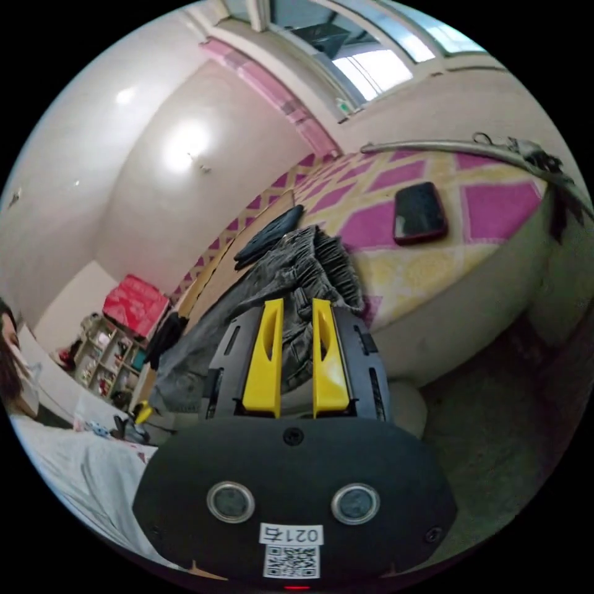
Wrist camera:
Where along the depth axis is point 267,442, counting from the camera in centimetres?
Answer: 4.2
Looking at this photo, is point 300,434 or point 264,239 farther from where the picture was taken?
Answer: point 264,239
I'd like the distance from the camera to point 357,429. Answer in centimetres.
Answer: 4.5
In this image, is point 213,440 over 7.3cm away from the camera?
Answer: No
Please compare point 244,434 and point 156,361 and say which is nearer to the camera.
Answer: point 244,434
